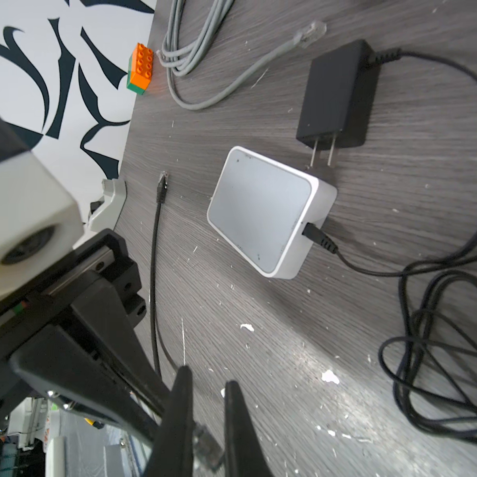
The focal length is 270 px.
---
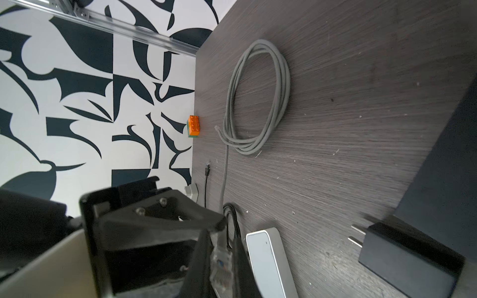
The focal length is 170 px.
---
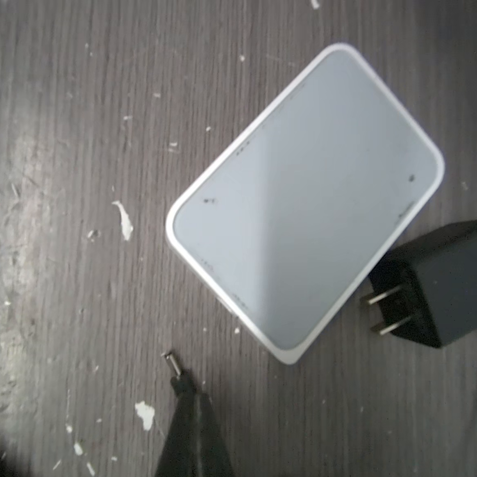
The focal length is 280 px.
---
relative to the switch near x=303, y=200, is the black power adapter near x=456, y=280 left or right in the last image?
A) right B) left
A
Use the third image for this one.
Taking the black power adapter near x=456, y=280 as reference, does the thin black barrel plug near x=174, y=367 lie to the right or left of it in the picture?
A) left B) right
A
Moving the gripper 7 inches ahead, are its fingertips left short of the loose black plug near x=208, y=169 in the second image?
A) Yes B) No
A
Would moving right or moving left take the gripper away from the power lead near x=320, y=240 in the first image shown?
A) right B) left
B
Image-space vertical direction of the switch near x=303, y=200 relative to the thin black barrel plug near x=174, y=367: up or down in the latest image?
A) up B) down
A
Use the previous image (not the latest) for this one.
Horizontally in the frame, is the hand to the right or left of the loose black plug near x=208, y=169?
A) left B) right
B
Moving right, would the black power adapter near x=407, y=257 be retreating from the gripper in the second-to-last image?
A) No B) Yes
B
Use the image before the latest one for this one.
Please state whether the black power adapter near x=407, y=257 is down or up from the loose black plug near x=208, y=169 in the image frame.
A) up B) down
B
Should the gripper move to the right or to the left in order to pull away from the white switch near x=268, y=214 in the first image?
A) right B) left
B
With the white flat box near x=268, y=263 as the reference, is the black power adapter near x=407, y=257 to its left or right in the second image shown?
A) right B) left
A
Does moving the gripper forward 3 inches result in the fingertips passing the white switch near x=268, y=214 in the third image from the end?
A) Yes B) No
B
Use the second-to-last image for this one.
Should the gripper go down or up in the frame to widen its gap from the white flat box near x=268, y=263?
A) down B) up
B
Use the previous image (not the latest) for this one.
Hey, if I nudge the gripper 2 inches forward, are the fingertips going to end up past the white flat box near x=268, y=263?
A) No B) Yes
A
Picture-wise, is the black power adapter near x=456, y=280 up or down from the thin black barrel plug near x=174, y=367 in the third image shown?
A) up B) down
A
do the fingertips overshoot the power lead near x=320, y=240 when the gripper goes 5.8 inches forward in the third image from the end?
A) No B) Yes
B
